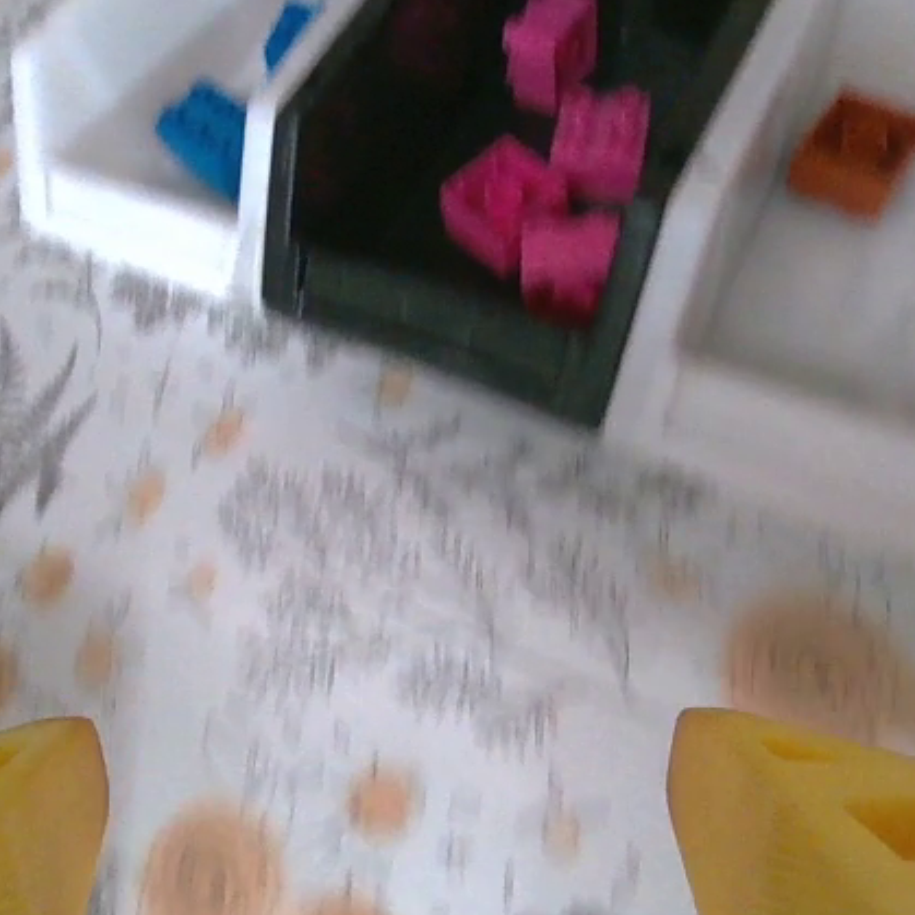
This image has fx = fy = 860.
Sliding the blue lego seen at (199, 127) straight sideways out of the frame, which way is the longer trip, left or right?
right
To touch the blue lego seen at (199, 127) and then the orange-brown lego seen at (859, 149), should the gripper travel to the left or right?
right
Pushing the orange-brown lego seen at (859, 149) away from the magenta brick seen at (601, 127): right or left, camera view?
right
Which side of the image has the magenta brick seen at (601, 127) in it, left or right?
right
